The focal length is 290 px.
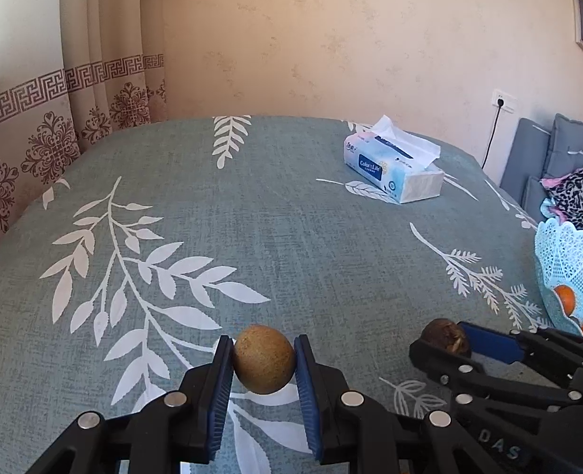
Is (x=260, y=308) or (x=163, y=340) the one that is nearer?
(x=163, y=340)

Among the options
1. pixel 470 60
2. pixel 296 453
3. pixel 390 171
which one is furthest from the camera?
pixel 470 60

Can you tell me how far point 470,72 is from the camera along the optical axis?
992 mm

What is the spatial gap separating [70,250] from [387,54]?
1201 millimetres

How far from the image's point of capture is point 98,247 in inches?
9.17

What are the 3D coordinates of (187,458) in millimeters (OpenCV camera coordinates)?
(-25, 56, 54)

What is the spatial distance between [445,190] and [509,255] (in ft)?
0.472

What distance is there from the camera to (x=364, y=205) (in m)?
0.332

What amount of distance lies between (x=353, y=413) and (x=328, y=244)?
0.212 meters

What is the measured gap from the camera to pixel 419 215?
0.334 metres

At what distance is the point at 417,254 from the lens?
0.278 metres

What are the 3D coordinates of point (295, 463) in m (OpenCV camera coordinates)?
(0.006, 0.123, 0.124)

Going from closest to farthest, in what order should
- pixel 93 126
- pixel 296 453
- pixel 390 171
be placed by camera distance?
pixel 296 453 < pixel 390 171 < pixel 93 126

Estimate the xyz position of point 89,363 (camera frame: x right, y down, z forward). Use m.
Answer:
(-0.137, 0.084, 0.149)

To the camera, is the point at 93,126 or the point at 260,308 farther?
the point at 93,126

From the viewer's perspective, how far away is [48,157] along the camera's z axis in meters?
0.357

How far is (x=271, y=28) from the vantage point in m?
0.857

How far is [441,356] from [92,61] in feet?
2.244

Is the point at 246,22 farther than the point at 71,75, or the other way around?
the point at 246,22

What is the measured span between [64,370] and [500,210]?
58.3 cm

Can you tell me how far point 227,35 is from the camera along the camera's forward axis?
2.791 ft

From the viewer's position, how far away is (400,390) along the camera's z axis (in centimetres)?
16.6

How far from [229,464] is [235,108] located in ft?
3.625
